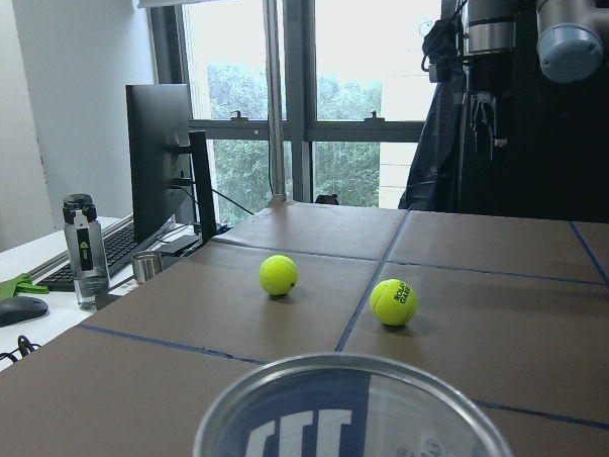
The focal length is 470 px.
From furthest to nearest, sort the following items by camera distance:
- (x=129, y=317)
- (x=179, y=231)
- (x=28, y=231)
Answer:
(x=28, y=231) > (x=179, y=231) > (x=129, y=317)

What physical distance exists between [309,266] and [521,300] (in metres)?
0.384

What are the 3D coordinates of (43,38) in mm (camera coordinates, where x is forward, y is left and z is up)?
(2149, 1184, 861)

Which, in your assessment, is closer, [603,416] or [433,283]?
[603,416]

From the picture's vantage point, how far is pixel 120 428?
19.52 inches

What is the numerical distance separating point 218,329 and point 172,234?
79.0 centimetres

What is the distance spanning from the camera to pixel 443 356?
0.611 m

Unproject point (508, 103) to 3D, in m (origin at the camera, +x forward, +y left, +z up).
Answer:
(0.715, -0.311, 0.190)

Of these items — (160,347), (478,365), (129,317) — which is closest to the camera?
(478,365)

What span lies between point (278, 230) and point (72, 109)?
1680mm

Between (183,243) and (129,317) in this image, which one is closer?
(129,317)

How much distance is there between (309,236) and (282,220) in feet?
0.491

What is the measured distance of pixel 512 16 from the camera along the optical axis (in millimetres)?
693

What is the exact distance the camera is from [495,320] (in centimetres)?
70.3

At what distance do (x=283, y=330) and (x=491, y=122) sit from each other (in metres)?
0.454

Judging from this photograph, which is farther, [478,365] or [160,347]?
[160,347]

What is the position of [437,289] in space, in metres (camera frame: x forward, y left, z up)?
(0.810, -0.231, -0.106)

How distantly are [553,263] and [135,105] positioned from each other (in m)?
0.871

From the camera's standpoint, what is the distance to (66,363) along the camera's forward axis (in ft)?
2.017

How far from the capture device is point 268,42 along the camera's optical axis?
4.207ft

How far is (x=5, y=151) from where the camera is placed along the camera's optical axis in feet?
7.164

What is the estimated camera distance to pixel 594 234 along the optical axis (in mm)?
1077

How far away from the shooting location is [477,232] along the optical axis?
1105 millimetres
